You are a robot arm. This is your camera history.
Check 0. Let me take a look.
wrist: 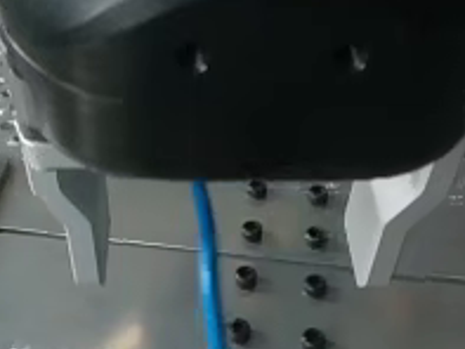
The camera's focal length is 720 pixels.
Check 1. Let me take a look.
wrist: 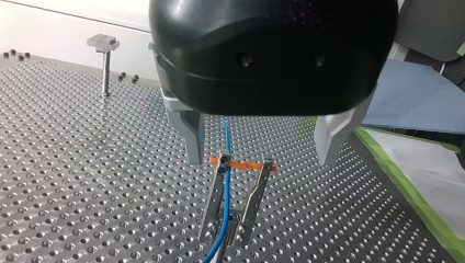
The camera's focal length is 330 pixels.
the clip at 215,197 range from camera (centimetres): 19
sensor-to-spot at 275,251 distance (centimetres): 37
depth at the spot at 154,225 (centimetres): 36
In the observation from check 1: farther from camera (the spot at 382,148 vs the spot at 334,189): spot at 382,148
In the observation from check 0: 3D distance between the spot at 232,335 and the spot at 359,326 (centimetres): 5
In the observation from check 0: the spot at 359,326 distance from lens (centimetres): 30
